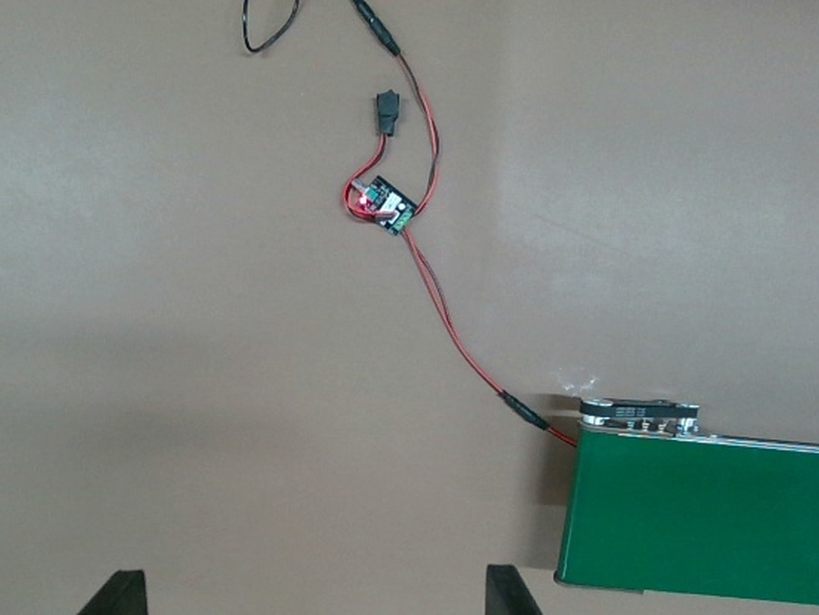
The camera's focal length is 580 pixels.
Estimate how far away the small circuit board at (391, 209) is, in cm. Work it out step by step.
Real span ≈ 5.0 cm
Opposite edges: (365, 189), (407, 222)
Span in pixels = √((407 - 365)² + (222 - 189)²) = 53 px
Depth = focal length · real span / span in pixels = 580 · 5.0 / 53 = 54.7 cm
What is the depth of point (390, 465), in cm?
59.6
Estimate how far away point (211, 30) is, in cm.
53.1
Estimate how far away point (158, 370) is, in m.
0.582
